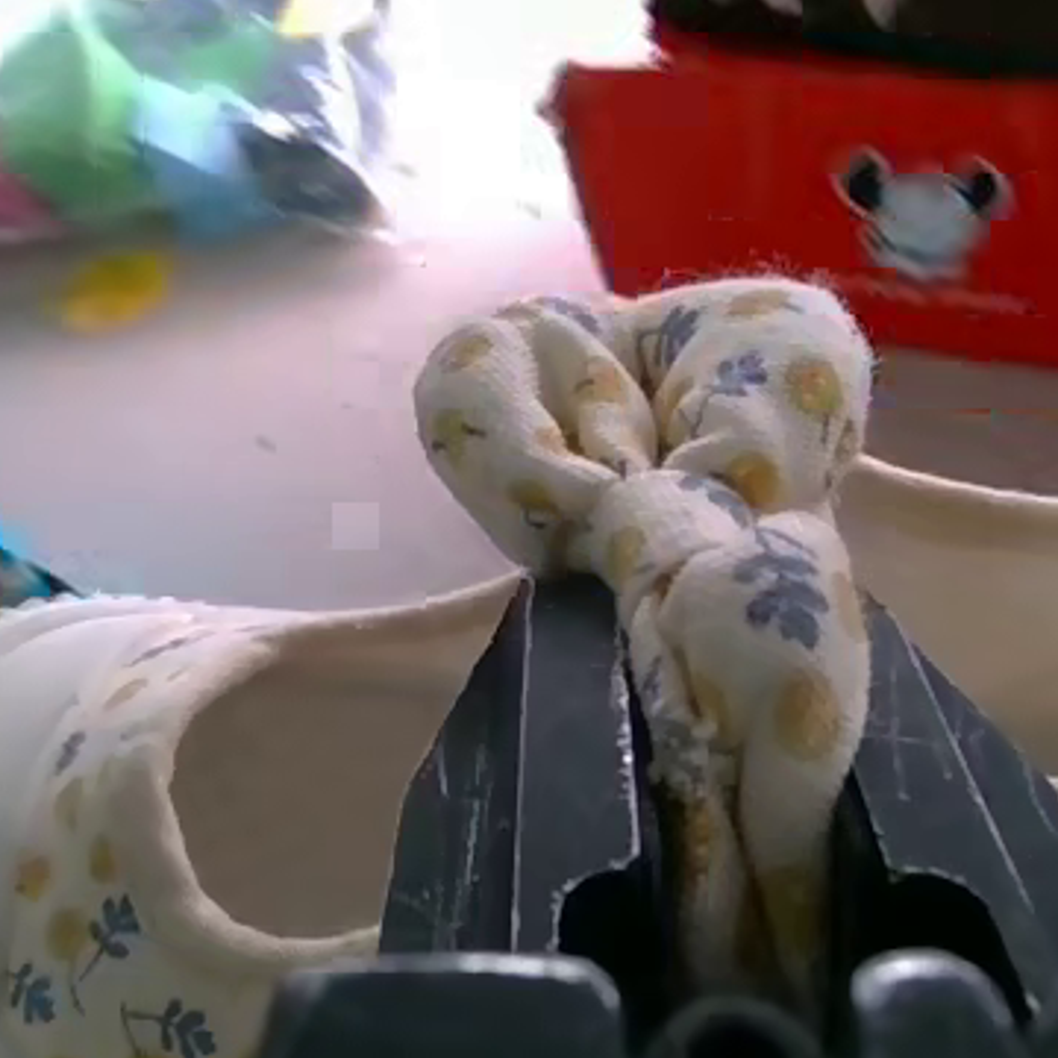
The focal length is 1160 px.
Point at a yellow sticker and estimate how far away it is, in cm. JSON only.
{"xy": [121, 286], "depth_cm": 37.8}
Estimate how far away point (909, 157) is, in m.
0.275
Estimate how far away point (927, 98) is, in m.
0.266
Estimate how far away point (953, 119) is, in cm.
26.5
